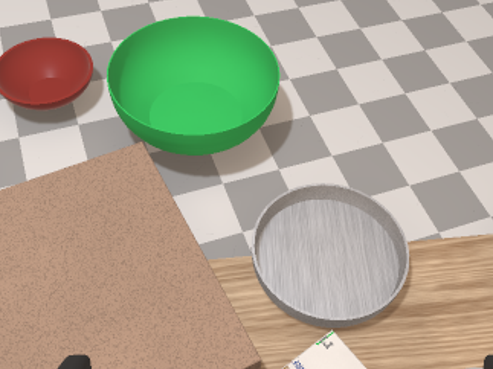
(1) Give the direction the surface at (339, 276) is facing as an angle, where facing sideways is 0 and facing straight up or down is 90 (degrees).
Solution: 90 deg
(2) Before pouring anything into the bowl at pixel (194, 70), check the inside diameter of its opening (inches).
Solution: 5.6 inches
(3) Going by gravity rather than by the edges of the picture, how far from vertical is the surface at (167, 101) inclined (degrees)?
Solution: 89 deg
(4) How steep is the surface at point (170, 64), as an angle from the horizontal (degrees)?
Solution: 47 deg
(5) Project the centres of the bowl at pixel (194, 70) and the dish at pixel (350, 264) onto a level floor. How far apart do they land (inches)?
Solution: 7.2 inches
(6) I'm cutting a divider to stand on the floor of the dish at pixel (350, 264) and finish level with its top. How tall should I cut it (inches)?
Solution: 0.7 inches
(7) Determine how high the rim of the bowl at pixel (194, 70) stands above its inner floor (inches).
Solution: 2.1 inches
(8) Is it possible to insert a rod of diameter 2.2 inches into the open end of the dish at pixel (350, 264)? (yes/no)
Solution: yes
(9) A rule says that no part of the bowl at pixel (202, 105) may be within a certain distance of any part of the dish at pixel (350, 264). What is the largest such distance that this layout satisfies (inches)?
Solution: 2.2 inches
